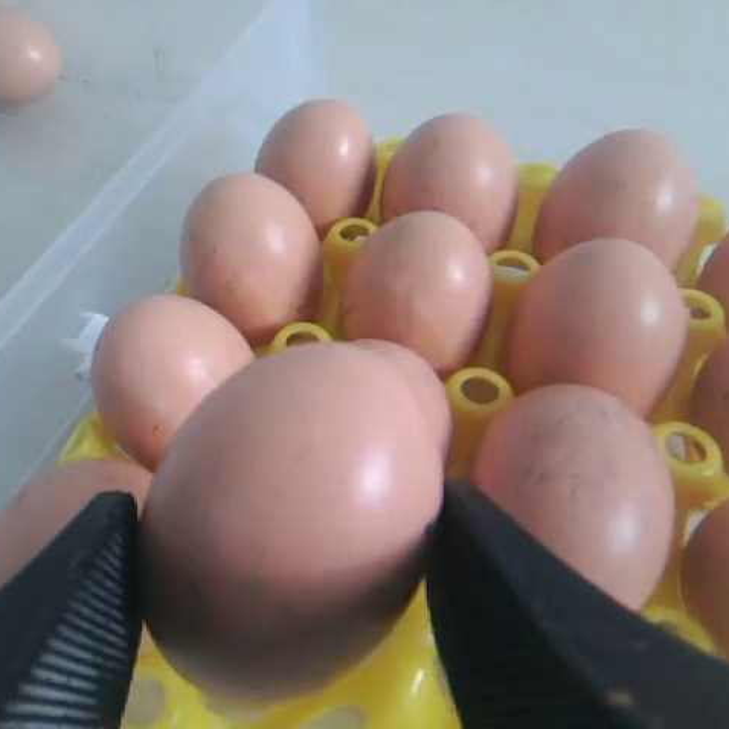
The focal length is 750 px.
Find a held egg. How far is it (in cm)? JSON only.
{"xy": [290, 507], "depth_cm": 9.6}
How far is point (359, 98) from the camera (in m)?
0.359
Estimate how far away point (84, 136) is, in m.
0.348
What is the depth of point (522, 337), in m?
0.195
